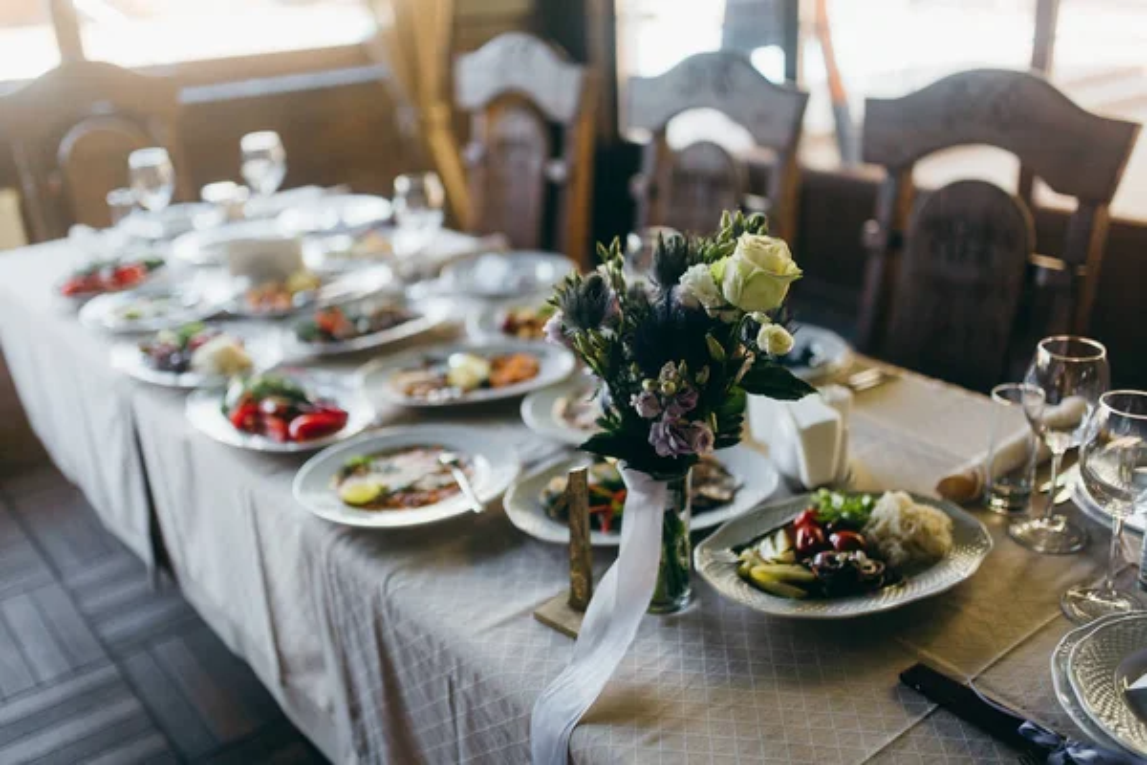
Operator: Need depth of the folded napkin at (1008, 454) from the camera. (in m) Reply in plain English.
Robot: The depth is 1.57 meters.
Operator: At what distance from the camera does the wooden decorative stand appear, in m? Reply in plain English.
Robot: Estimated at 1.44 meters.
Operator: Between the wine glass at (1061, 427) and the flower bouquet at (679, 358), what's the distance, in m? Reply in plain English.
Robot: Somewhere around 0.42 meters.
